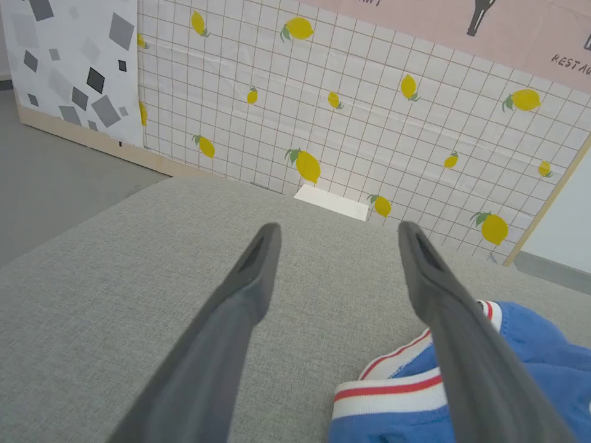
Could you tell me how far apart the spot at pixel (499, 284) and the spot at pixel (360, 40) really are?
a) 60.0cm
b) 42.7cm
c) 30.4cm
a
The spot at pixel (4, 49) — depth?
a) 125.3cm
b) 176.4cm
a
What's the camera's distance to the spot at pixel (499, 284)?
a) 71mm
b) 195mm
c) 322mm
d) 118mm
c
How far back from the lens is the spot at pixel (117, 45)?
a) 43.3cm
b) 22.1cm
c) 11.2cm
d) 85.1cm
d
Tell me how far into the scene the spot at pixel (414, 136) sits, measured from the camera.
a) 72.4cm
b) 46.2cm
a
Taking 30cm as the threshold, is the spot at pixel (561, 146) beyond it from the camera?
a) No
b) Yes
b
